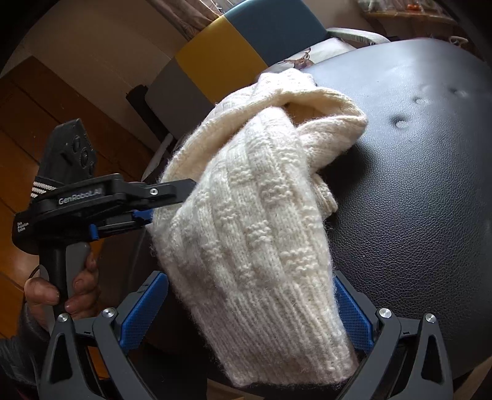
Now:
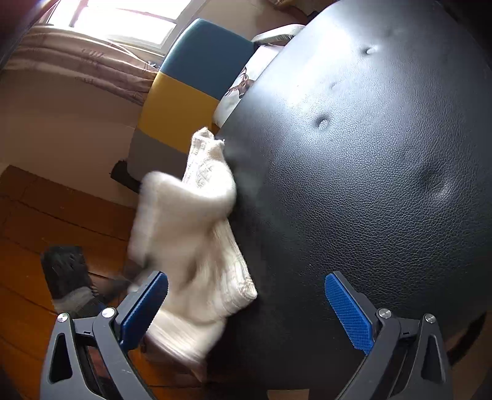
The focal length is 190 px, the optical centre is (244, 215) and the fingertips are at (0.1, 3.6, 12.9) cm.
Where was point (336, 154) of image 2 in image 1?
[413, 154]
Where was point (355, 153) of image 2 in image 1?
[432, 163]
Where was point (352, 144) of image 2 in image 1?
[430, 154]
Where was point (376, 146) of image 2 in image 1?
[453, 168]
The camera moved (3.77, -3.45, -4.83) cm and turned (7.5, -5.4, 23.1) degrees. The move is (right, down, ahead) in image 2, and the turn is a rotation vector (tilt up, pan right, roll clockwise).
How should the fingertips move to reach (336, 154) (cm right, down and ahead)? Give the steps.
Match in image 1: (413, 154)
Lens distortion: too large to triangulate
Estimated depth: about 15.0 cm
Right of the camera: about 8.2 cm
Down from the camera: about -5.5 cm
Offset = (right, down, depth) - fingertips = (8.2, -5.5, 15.0) - (0.1, 3.6, 12.9) = (8.1, -9.1, 2.1) cm
Would closing now pinch that exact spot? no
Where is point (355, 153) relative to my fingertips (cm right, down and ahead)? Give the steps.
Match in image 1: (432, 163)
Lens distortion: too large to triangulate
Estimated depth: about 13.2 cm
Right of the camera: about 9.2 cm
Down from the camera: about -5.2 cm
Offset = (right, down, depth) - fingertips = (9.2, -5.2, 13.2) - (0.1, 3.6, 12.9) = (9.1, -8.8, 0.3) cm
Would closing now pinch that exact spot? no
